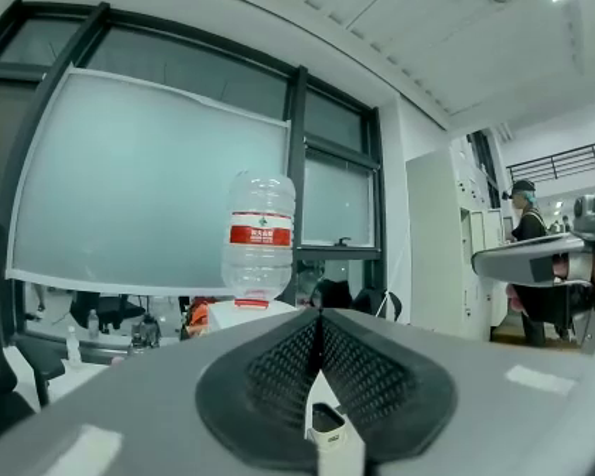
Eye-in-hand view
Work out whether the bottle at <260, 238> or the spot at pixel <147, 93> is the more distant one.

spot at pixel <147, 93>

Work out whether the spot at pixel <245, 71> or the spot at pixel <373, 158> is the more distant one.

spot at pixel <373, 158>

